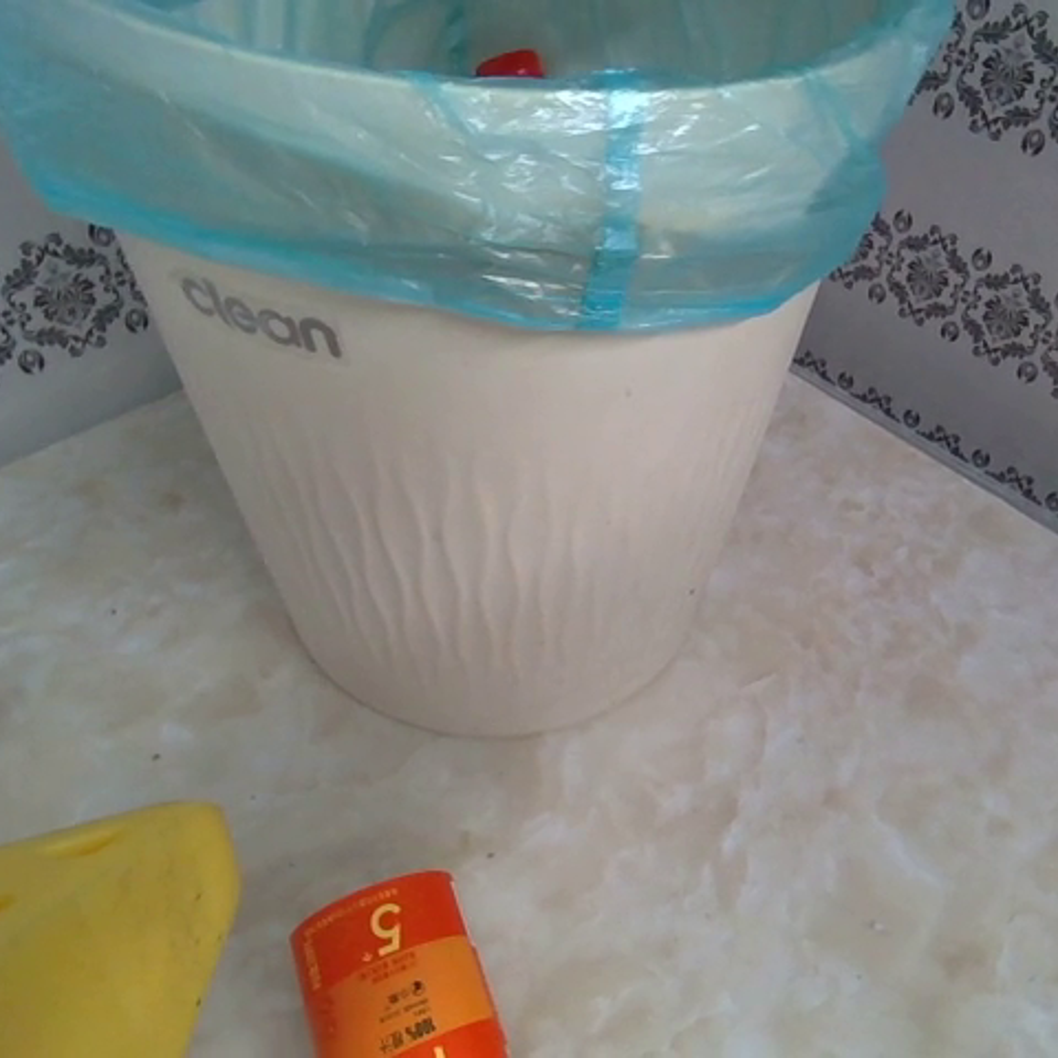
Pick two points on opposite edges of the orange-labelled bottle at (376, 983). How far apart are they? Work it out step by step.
True span ≈ 5.6 cm
Edges: (305, 999), (479, 960)
Span in the image = sqrt((479 - 305)^2 + (999 - 960)^2) = 178 px
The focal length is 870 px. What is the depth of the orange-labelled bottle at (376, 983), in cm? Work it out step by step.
Distance = focal length * true span / span in the image = 870 * 5.6 / 178 = 27.4 cm
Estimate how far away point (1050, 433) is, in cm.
58.8
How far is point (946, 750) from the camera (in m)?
0.426
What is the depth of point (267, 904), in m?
0.341
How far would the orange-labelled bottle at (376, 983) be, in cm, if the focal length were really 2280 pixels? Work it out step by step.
Distance = focal length * true span / span in the image = 2280 * 5.6 / 178 = 71.7 cm
